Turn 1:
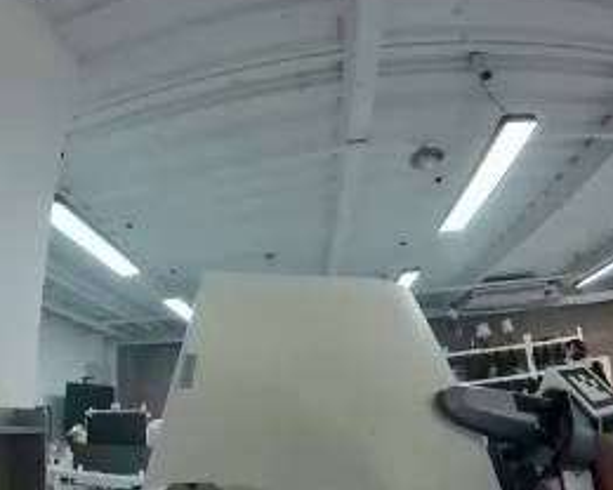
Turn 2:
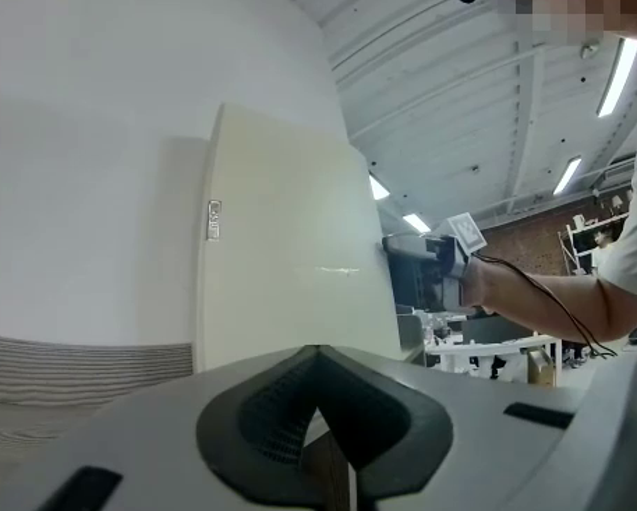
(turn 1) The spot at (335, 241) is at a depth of 3.44 m.
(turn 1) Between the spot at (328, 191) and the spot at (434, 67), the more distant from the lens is the spot at (328, 191).
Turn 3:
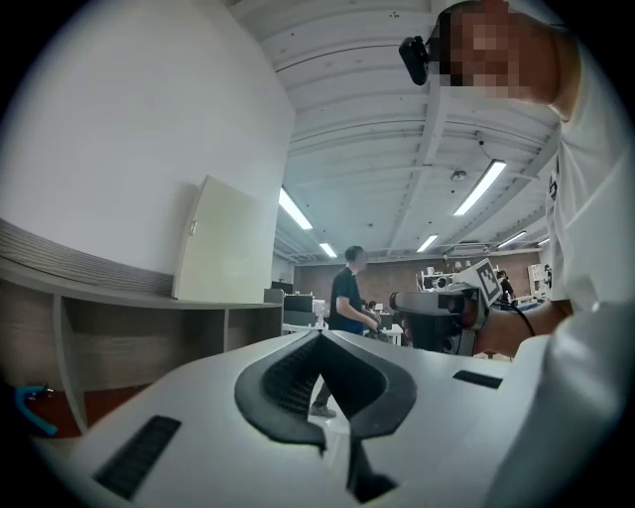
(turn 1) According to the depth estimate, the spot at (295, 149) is 2.40 m from the camera.
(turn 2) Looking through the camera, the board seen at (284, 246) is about 0.19 m away.
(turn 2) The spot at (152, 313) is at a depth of 0.17 m.
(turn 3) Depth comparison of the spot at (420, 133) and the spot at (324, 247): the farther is the spot at (324, 247).
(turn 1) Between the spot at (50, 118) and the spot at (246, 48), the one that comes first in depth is the spot at (50, 118).
